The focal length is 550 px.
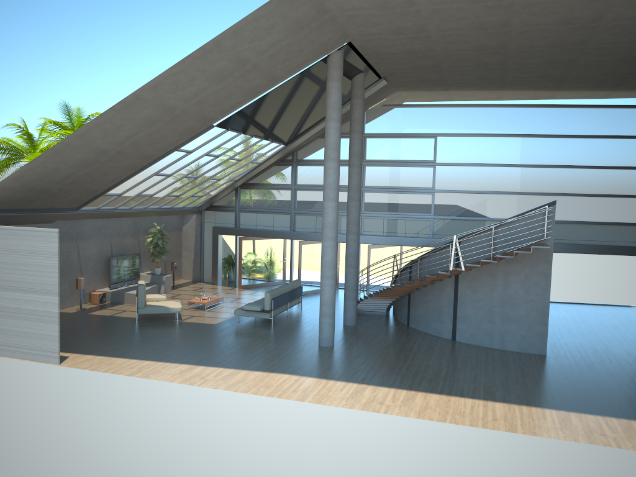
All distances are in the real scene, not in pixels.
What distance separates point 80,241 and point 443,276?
1098cm

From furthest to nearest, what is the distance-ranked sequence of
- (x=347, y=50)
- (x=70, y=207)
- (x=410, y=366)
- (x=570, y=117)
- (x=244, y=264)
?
1. (x=244, y=264)
2. (x=570, y=117)
3. (x=70, y=207)
4. (x=347, y=50)
5. (x=410, y=366)

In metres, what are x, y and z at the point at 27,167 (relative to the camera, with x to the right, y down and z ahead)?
(-5.91, -1.45, 11.21)

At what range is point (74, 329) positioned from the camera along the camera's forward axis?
1405cm

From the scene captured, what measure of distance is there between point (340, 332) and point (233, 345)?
118 inches

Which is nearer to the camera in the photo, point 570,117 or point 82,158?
point 82,158

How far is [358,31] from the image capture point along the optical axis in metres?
11.8

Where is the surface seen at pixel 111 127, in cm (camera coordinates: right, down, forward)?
(-419, -226, 1118)

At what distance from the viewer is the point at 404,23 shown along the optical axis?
11174mm

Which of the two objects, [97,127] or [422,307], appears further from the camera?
[422,307]

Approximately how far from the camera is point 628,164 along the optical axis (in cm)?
1753

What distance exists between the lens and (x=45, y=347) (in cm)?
1126

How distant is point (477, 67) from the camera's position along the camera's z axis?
48.2 ft

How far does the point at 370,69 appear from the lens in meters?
14.9

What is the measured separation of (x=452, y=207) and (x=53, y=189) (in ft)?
39.4

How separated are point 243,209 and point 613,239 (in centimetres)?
1276

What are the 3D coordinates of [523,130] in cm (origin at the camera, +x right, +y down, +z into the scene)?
(668, -350, 1788)

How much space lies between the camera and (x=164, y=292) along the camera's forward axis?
1933 cm

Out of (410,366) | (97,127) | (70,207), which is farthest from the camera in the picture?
(70,207)

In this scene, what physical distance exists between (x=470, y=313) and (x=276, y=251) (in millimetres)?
9802

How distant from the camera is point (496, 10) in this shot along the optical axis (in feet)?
33.7

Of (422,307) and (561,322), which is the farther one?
(561,322)

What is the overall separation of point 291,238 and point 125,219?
19.0 ft
